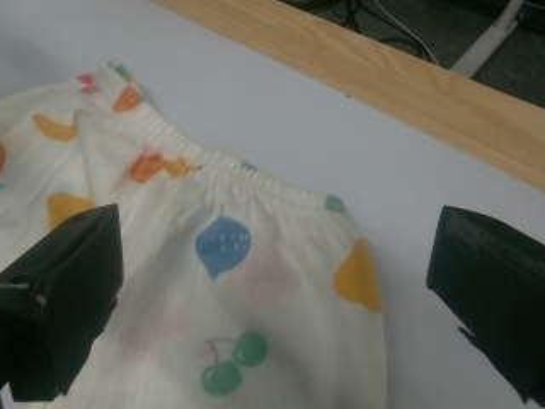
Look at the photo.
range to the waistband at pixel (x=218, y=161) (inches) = 8
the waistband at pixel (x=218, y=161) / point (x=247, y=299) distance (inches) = 3
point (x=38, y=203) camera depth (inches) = 7
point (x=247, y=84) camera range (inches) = 10
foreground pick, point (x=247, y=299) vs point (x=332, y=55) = point (x=247, y=299)
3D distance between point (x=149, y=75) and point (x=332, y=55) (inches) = 6
